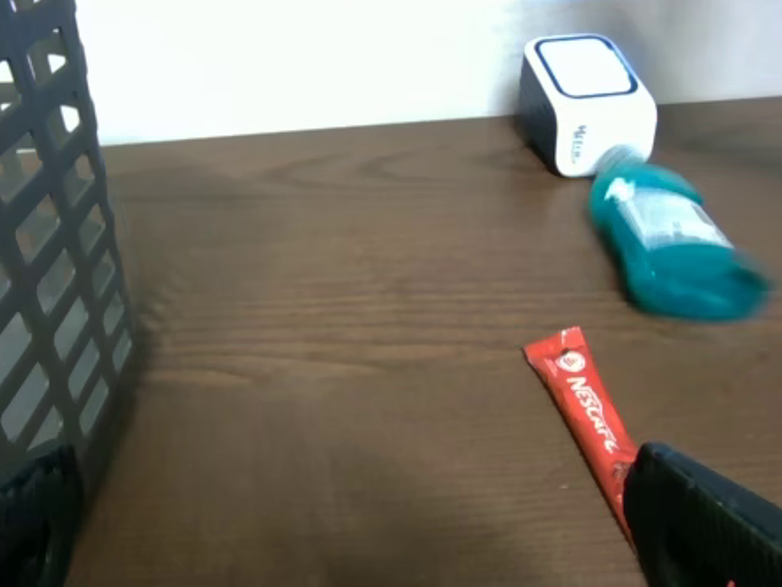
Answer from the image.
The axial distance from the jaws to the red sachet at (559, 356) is nineteen centimetres.
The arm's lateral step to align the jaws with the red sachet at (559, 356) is twelve centimetres to the right.
